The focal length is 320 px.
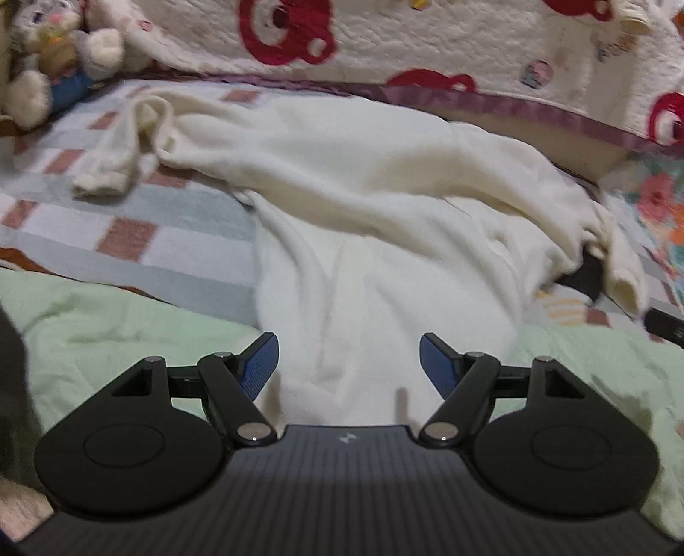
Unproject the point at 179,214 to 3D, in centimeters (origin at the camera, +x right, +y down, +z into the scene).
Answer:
(-18.8, -5.8, 32.8)

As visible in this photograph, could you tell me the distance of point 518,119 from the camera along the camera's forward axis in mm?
572

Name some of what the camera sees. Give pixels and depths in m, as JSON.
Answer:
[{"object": "pale mint-green cover", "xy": [107, 325], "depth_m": 0.213}, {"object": "blanket", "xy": [128, 214], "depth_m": 0.314}, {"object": "garment", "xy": [376, 223], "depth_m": 0.285}]

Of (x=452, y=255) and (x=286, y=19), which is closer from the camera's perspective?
(x=452, y=255)

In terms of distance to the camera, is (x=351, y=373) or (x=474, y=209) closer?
(x=351, y=373)

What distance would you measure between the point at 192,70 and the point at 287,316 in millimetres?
645

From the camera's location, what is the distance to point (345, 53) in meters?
0.535

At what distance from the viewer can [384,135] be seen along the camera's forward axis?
32.4cm

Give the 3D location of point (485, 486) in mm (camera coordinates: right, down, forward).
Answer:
(26, 41, 44)

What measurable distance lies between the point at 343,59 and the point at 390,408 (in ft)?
2.010

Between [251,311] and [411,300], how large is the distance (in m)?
0.138

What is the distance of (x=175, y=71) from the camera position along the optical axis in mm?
564

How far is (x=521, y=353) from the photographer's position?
272 millimetres

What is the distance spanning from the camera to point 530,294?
0.289 meters

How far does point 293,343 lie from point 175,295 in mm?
129

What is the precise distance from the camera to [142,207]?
0.324 meters

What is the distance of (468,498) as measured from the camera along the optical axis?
4.2 cm

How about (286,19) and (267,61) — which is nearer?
(286,19)
